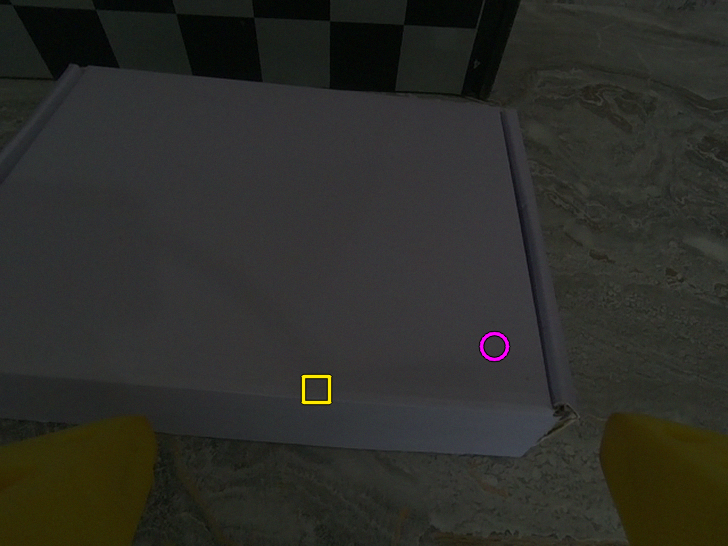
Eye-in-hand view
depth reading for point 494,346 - 14 cm.
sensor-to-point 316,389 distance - 12 cm.
